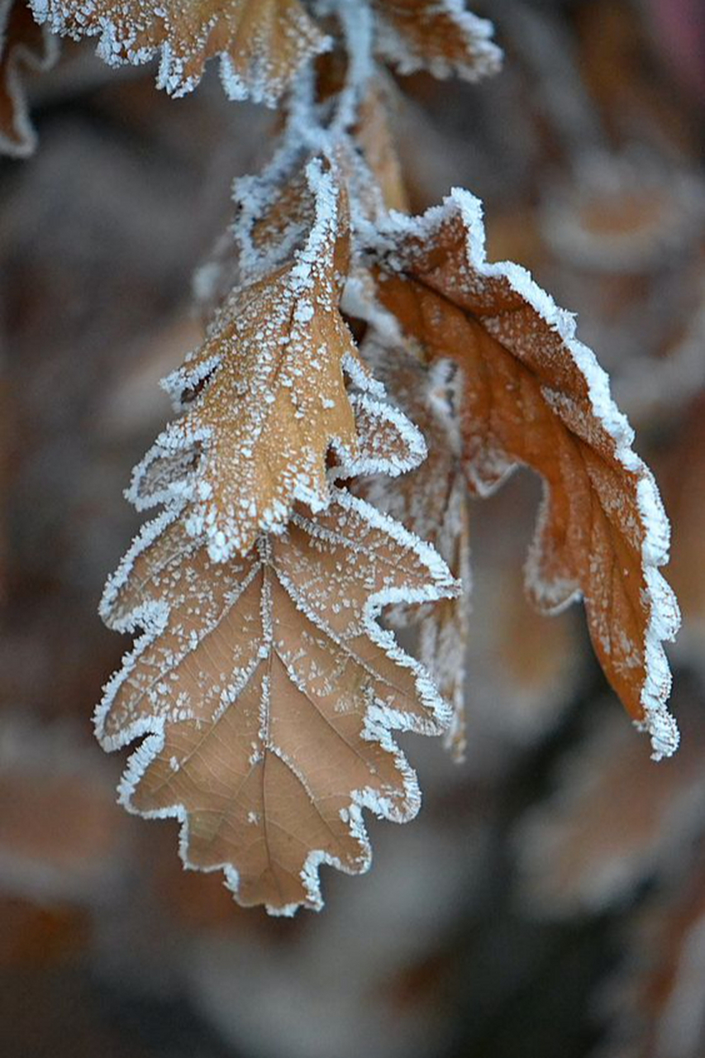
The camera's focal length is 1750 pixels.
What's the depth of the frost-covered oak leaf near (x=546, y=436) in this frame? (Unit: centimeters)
22.0 centimeters.
